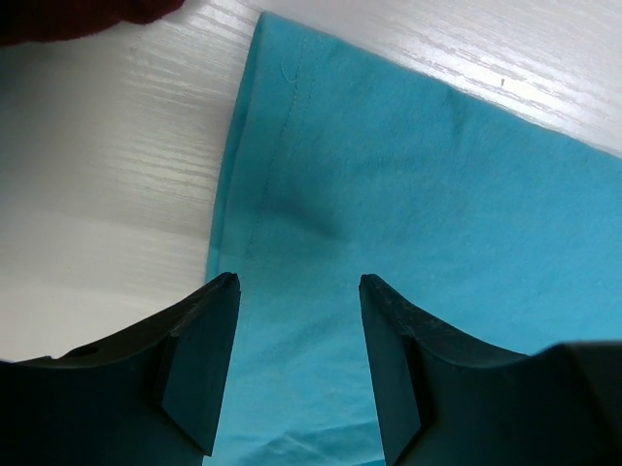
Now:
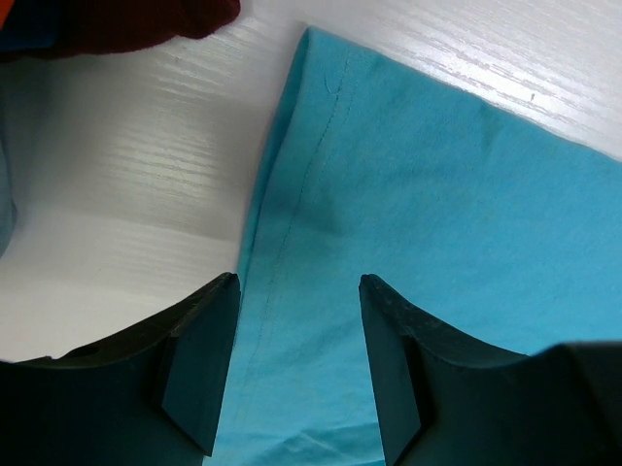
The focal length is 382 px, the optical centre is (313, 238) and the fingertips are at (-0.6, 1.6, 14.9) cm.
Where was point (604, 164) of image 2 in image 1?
[582, 152]
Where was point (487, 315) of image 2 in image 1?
[470, 311]
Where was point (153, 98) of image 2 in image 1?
[109, 89]
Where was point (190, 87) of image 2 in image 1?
[147, 78]
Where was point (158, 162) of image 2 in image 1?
[120, 156]
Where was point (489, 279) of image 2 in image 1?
[469, 273]
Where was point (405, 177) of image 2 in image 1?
[374, 168]
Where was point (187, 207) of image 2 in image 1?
[152, 201]
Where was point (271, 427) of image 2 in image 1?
[253, 429]
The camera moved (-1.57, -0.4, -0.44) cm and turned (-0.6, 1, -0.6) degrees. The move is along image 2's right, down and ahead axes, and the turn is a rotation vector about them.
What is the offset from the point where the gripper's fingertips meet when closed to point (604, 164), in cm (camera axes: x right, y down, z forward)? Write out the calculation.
Match in image 1: (582, 152)
Lens distortion: small
With the camera's turn undone = (582, 152) rotated by (0.6, -1, 0.6) degrees = (574, 152)
Parallax in x = 574 - 604 = -30 px
Pixels from centre = 574 - 313 = 261 px
Depth = (focal length × move right - pixels from centre × move ahead) / parallax = (382 × (-1.57) - 261 × (-0.44)) / (-30) = (-599.74 - (-114.84)) / (-30) = -484.9 / (-30) = 16.2 cm
Right of the camera ≈ 12.5 cm
Down from the camera ≈ -3.2 cm
From the fingertips = (right, down, depth) - fingertips = (12.5, -3.2, 16.2) - (-0.6, 1.6, 14.9) = (13.1, -4.8, 1.3) cm
Would closing now pinch that exact spot? no
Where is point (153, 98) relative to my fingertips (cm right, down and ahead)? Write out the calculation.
Match in image 1: (109, 89)
Lens distortion: small
With the camera's turn undone = (109, 89) rotated by (0.6, -1, 0.6) degrees = (101, 81)
Parallax in x = 101 - 153 = -52 px
Pixels from centre = 101 - 313 = -212 px
Depth = (focal length × move right - pixels from centre × move ahead) / parallax = (382 × (-1.57) - (-212) × (-0.44)) / (-52) = (-599.74 - 93.28) / (-52) = -693.02 / (-52) = 13.3 cm
Right of the camera = (x - centre x) × depth / focal length = (153 - 313) × 13.3 / 382 = -5.6 cm
Down from the camera = (y - centre y) × depth / focal length = (98 - 238) × 13.3 / 382 = -4.9 cm
From the fingertips = (right, down, depth) - fingertips = (-5.6, -4.9, 13.3) - (-0.6, 1.6, 14.9) = (-5.0, -6.5, -1.6) cm
Would closing now pinch that exact spot? no
